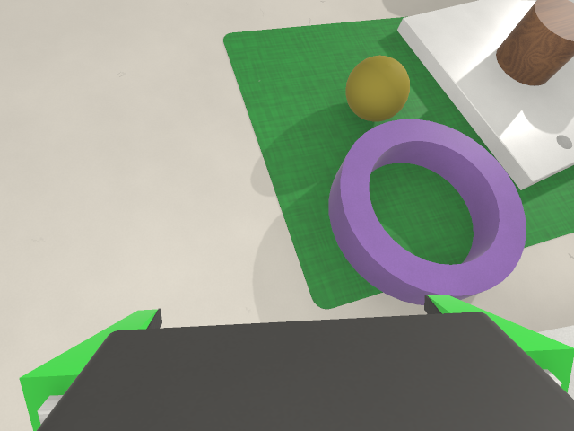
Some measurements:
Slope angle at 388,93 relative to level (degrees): 50
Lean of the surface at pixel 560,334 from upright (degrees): 0
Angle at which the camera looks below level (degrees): 64
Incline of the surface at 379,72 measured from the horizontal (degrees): 22
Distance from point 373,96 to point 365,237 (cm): 8.9
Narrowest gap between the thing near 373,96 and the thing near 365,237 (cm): 0.8
